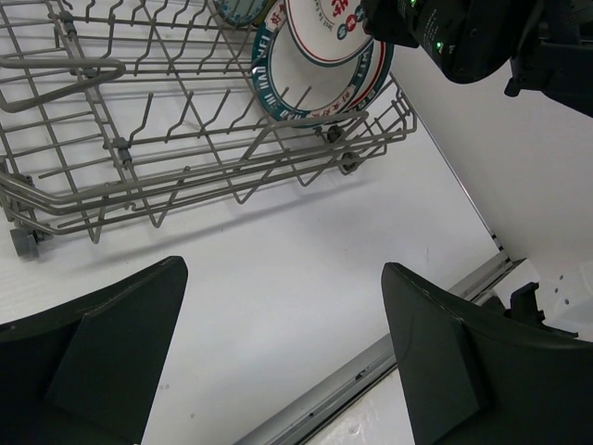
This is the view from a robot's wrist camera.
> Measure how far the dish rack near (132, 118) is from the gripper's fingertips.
Estimated at 399 millimetres.
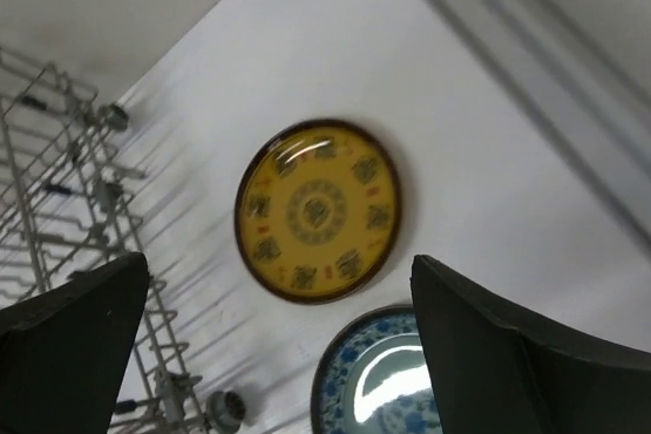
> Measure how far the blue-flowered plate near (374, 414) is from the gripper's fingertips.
Estimated at 228 millimetres.
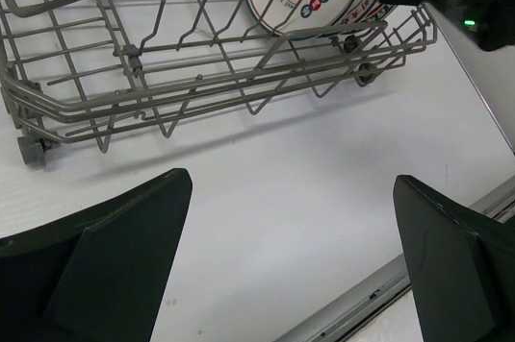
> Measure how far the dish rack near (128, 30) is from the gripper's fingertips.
Estimated at 390 millimetres.
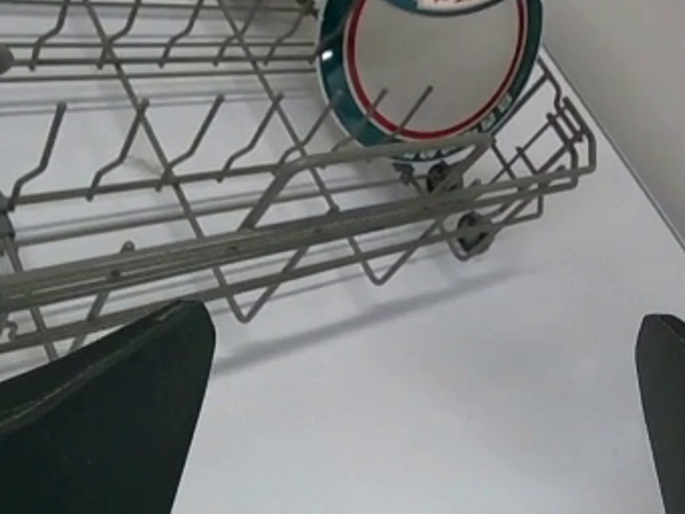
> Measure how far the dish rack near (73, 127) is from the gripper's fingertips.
Estimated at 450 millimetres.
